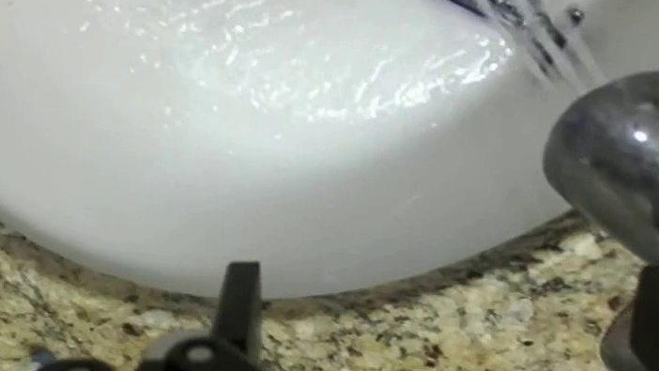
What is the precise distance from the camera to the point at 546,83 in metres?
0.372

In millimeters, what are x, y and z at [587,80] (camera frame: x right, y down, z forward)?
(134, -54, 361)

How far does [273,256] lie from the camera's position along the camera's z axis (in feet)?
1.086

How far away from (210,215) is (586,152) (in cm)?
21.7

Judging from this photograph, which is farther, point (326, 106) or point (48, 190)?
point (326, 106)

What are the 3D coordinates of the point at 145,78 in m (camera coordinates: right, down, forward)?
(-0.095, -0.055, 0.356)

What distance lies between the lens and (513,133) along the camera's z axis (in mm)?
361

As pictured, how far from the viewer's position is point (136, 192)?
0.340m

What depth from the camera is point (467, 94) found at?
381 mm

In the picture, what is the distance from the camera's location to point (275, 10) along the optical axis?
0.360 meters

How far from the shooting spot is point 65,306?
0.303 metres

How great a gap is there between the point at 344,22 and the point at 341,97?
4.1 centimetres

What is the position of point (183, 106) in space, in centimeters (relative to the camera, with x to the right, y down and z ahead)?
(-7.7, -4.2, 36.5)

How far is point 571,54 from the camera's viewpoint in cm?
36.6

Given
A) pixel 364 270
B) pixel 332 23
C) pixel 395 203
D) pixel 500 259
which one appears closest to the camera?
pixel 500 259

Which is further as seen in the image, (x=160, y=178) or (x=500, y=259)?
(x=160, y=178)

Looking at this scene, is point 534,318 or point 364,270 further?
point 364,270

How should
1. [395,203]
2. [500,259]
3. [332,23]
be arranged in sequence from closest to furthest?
[500,259] → [395,203] → [332,23]

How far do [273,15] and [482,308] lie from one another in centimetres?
18.3

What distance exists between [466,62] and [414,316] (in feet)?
0.497

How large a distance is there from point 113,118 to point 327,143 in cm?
11.5

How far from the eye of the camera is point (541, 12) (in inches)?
14.21

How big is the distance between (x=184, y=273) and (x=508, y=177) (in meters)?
0.159
